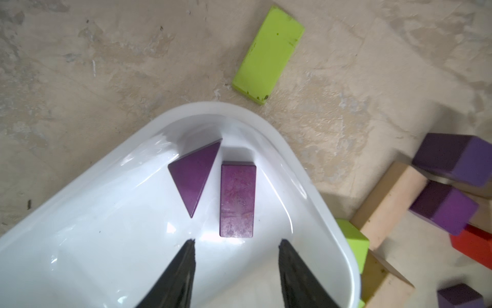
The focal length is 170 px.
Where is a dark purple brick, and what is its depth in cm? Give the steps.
Location: (238, 177)
Edges: (236, 237), (238, 162)
Span in pixels = √((238 − 236)² + (237 − 162)²) = 75 px
Actual span ≈ 6.0 cm
Distance = focal length × actual span ÷ span in pixels = 170 × 6.0 ÷ 75 = 13.6 cm
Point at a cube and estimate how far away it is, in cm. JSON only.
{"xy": [441, 205], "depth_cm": 13.4}
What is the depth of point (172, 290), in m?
0.063
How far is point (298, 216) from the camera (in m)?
0.151
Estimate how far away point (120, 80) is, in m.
0.140
